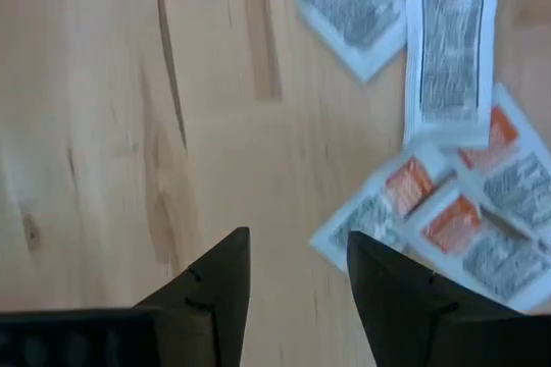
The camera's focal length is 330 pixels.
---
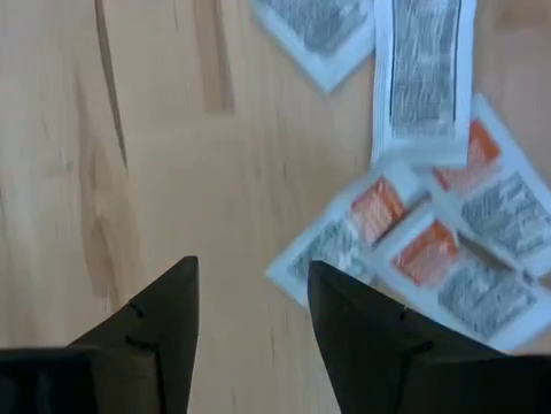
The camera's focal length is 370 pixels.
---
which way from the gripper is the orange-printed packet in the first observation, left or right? Right.
